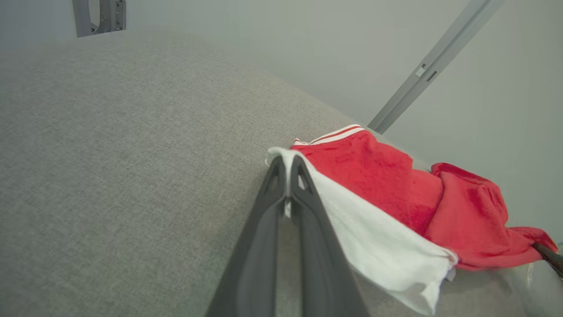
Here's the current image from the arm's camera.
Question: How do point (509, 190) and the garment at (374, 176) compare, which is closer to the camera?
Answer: garment at (374, 176)

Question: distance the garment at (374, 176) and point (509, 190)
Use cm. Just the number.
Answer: 96.5

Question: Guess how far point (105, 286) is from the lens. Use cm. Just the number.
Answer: 12.1

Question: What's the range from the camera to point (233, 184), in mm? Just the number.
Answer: 197

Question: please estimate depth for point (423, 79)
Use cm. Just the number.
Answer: 65.6

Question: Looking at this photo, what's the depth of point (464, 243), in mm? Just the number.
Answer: 236

